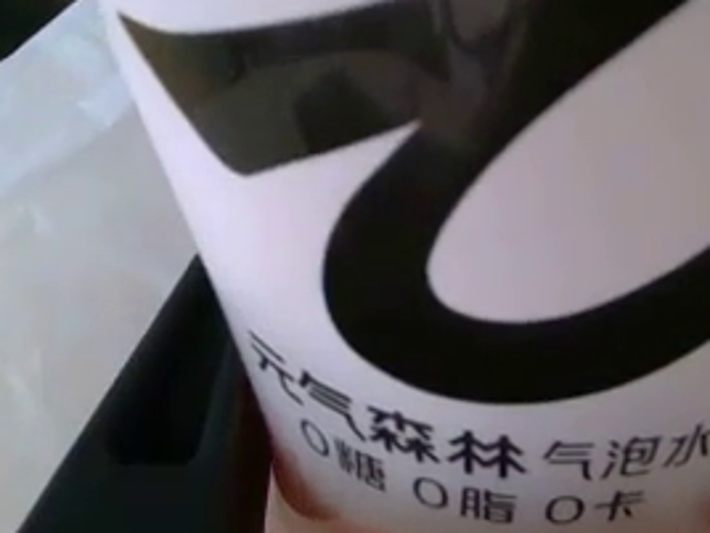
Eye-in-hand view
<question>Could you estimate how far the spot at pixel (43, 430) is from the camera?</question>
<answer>161 mm</answer>
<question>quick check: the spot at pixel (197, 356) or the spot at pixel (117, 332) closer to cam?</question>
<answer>The spot at pixel (197, 356)</answer>
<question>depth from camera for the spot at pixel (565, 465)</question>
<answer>70 mm</answer>
